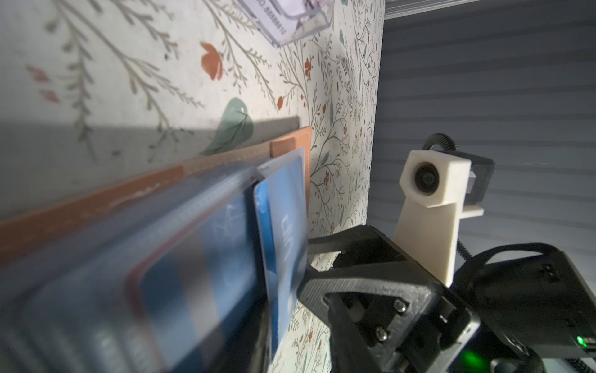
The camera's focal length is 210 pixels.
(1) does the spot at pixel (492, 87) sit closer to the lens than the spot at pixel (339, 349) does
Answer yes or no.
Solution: No.
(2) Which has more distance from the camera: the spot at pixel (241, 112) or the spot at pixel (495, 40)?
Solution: The spot at pixel (495, 40).
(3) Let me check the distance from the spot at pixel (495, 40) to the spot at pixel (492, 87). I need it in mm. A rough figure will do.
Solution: 102 mm.
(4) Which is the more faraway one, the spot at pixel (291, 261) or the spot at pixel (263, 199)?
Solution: The spot at pixel (291, 261).
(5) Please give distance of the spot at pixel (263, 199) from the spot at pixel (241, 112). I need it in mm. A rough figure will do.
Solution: 44 mm.
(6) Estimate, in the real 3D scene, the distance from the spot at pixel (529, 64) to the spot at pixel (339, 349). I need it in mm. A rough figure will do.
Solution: 739 mm.
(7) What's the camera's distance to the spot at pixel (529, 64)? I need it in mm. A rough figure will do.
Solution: 483 mm.
